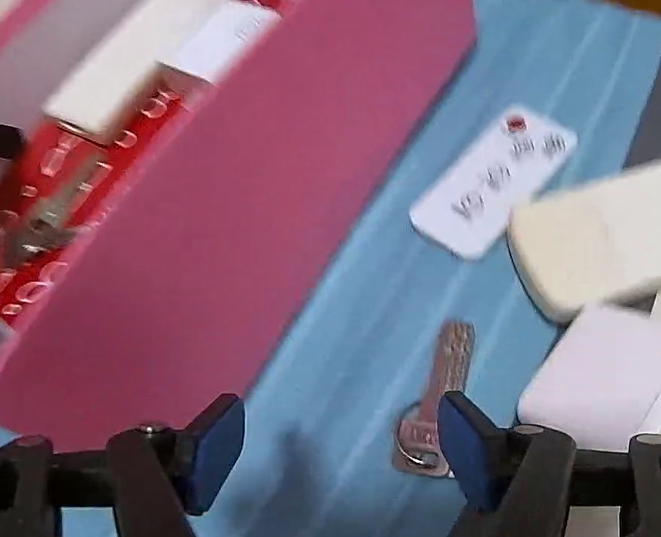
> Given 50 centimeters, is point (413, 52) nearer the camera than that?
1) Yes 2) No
1
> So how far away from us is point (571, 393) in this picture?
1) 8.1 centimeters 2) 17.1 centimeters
2
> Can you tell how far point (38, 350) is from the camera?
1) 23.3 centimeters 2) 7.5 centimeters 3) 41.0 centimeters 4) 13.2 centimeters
4
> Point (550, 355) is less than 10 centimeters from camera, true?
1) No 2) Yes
1
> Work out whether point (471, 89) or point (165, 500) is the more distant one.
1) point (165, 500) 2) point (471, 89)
2
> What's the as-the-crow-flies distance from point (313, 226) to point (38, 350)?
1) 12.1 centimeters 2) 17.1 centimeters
1
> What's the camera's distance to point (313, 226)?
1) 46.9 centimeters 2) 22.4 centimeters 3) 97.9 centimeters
2
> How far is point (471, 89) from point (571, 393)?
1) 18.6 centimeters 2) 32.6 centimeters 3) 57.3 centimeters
1
